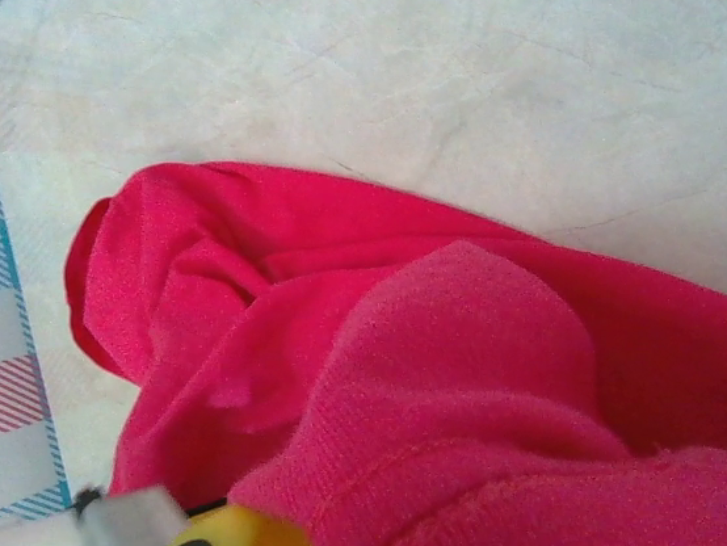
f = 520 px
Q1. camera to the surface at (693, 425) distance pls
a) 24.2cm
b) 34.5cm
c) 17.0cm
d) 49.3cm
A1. c

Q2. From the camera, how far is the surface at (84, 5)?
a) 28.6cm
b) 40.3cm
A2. b

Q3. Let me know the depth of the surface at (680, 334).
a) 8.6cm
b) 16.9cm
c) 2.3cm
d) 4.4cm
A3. b

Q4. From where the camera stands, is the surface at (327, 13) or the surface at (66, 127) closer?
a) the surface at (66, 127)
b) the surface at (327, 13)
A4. b

